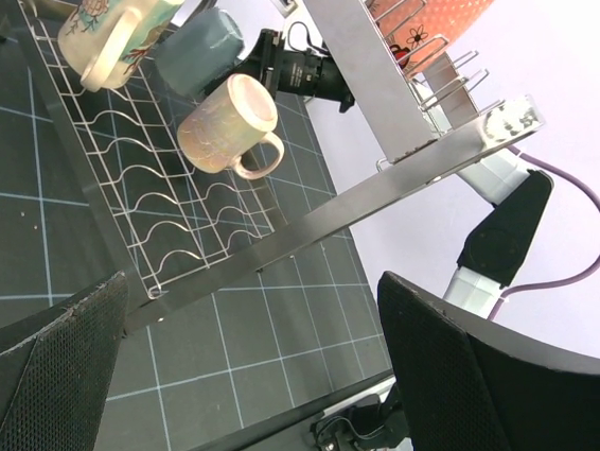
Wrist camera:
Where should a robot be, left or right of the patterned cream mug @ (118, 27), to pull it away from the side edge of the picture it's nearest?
right
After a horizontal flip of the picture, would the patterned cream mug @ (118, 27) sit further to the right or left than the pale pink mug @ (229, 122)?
right
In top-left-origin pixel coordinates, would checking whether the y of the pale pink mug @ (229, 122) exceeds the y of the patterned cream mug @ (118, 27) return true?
yes
